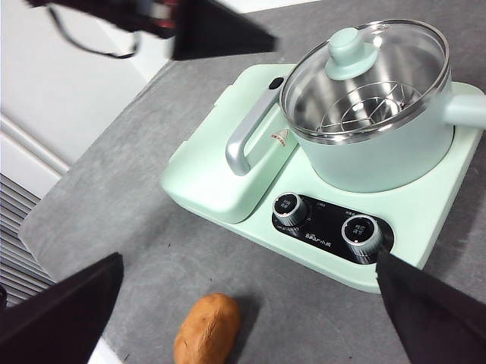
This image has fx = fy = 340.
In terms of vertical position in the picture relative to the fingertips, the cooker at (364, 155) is further up.
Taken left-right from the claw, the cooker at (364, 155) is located 10 centimeters right.
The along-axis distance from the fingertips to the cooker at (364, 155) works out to 19 centimeters.
